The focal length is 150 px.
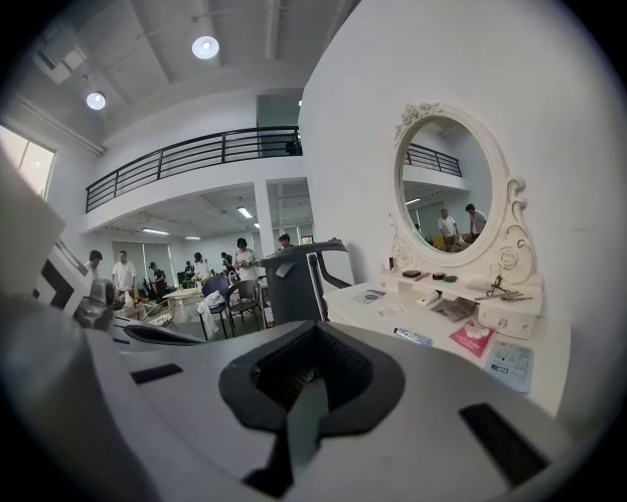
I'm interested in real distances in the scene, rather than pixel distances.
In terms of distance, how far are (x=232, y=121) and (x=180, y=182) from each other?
1.831 metres

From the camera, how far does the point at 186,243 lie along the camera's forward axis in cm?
520.5

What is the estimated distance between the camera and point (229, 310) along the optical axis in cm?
189.2

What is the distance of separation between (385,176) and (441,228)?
41.7 cm

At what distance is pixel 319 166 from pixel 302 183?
3.897 ft

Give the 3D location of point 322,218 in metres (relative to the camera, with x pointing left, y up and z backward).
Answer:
(-0.127, 0.452, -2.110)

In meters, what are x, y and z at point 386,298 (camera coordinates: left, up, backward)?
(-0.336, -0.218, -0.646)

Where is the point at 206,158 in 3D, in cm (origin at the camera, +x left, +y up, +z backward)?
(209.1, 180.3, -236.0)

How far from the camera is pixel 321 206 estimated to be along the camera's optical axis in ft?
6.817

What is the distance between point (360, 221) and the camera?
1.116m

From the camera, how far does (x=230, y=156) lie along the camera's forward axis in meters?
2.497

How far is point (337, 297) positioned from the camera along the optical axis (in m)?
0.785

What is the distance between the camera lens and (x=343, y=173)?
124.9 cm

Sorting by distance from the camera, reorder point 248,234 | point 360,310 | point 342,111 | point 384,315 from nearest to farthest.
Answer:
1. point 384,315
2. point 360,310
3. point 342,111
4. point 248,234

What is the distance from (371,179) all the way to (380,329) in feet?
2.803

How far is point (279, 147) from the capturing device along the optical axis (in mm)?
2741

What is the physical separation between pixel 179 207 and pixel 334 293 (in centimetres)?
382.9

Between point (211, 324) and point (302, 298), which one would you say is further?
point (211, 324)

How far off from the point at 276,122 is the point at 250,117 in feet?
2.188

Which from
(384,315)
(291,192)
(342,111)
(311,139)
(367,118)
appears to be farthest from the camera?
(291,192)

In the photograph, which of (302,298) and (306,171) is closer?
(302,298)

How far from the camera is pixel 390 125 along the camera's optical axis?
60.3 cm

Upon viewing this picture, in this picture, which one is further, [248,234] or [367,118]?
[248,234]
